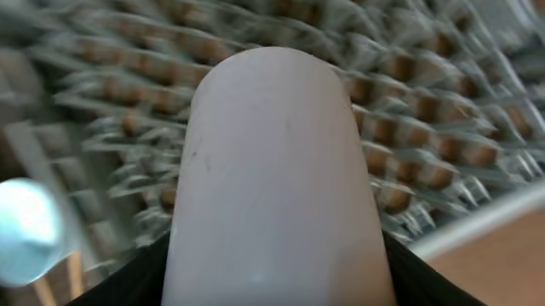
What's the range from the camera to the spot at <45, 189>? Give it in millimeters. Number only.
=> 262
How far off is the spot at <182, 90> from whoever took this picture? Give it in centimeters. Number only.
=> 33.7
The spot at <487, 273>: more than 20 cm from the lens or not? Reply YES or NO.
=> YES
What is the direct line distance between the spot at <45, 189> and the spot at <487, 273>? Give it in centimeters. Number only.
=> 48.6
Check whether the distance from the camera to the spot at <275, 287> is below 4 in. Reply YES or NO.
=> YES
